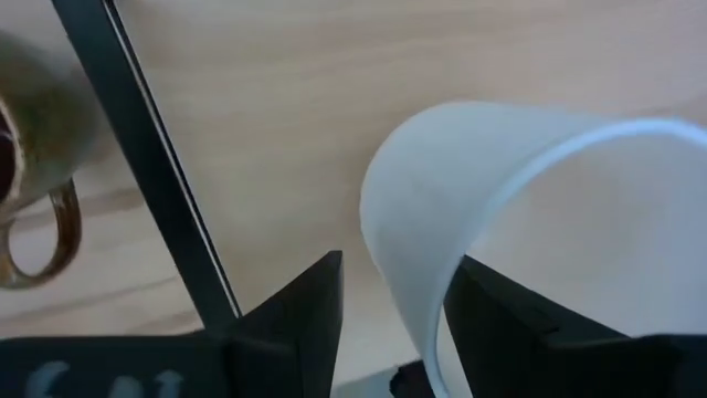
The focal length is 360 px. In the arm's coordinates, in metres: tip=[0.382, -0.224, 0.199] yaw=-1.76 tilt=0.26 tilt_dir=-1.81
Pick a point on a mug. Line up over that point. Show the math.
Mug: at (48, 132)
Where the gripper would land: (347, 200)
Gap right in the image ≈ -0.140 m
Gap up in the image ≈ 0.027 m
Image right, in the arm's axes = (cos(yaw), sin(yaw)) = (cos(-1.76), sin(-1.76)) = (-0.188, -0.982)
Image up, in the arm's axes = (-sin(yaw), cos(yaw)) = (0.982, -0.188)
Move = gap right · image right + gap up · image up = -0.140 · (-0.188, -0.982) + 0.027 · (0.982, -0.188) = (0.053, 0.132) m
Target = tip + move = (0.382, -0.224) + (0.053, 0.132) = (0.435, -0.092) m
Distance to move = √(0.053² + 0.132²) = 0.142 m
Lined up before the move (within 0.02 m)? 0.142 ≥ 0.02, so no
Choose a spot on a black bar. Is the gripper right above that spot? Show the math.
Black bar: at (90, 17)
Where the gripper would land: (347, 200)
Gap right in the image ≈ -0.080 m
Gap up in the image ≈ 0.070 m
Image right, in the arm's axes = (cos(yaw), sin(yaw)) = (cos(-1.76), sin(-1.76)) = (-0.188, -0.982)
Image up, in the arm's axes = (-sin(yaw), cos(yaw)) = (0.982, -0.188)
Move = gap right · image right + gap up · image up = -0.080 · (-0.188, -0.982) + 0.070 · (0.982, -0.188) = (0.084, 0.065) m
Target = tip + move = (0.382, -0.224) + (0.084, 0.065) = (0.466, -0.159) m
Distance to move = √(0.084² + 0.065²) = 0.106 m
Lined up (within 0.02 m)? 0.106 ≥ 0.02, so no
